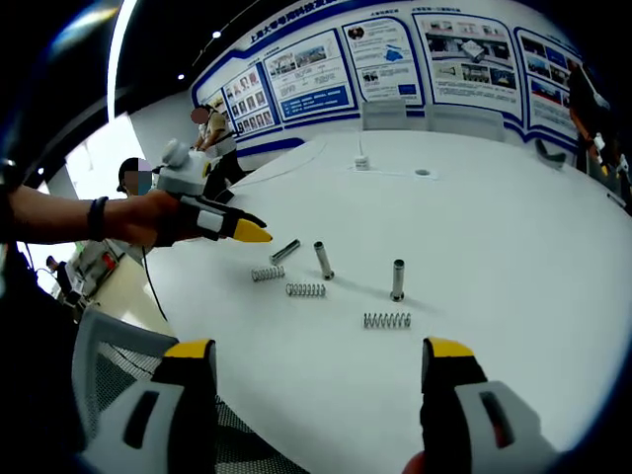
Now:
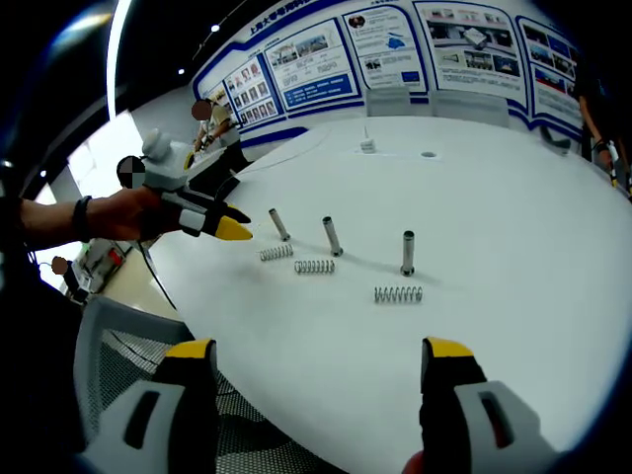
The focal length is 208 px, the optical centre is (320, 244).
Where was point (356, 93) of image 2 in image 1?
[353, 105]
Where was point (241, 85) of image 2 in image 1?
[239, 93]
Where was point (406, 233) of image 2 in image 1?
[396, 262]
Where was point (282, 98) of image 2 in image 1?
[279, 108]
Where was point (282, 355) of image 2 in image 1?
[273, 376]
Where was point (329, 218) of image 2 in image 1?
[321, 244]
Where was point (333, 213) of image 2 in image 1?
[325, 237]
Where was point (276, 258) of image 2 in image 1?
[268, 279]
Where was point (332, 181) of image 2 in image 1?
[325, 199]
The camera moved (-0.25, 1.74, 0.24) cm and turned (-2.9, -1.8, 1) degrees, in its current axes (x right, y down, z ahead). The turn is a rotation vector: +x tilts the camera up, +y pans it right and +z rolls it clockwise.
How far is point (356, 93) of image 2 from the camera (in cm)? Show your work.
In image 1: (353, 105)
Lens distortion: too large to triangulate
Depth by eye: about 184.7 cm
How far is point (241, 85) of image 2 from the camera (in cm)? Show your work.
In image 1: (239, 93)
Lens distortion: too large to triangulate
Depth by eye: about 247.7 cm
